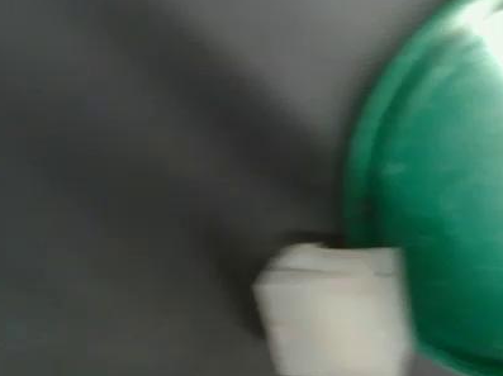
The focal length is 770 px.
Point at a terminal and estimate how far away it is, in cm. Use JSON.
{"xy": [332, 314], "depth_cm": 14.3}
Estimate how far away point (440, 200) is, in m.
0.148
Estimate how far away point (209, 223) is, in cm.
14.8
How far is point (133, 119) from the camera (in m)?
0.140
